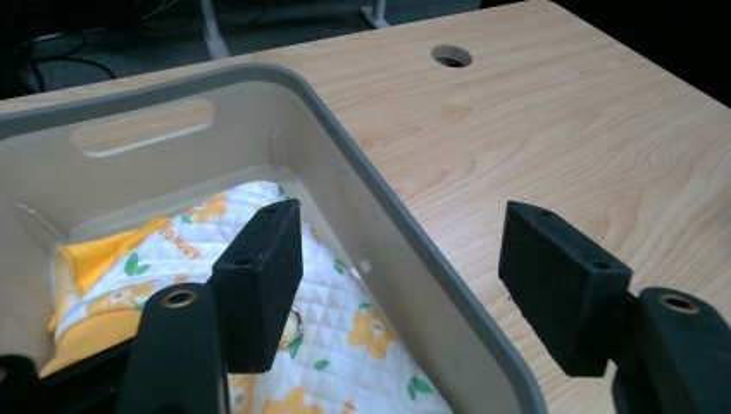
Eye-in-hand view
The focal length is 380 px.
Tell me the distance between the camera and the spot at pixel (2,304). 7.3 inches
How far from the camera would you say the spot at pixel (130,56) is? 55.5 inches
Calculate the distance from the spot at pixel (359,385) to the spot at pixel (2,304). 7.1 inches
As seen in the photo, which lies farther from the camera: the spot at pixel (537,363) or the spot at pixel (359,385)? the spot at pixel (537,363)
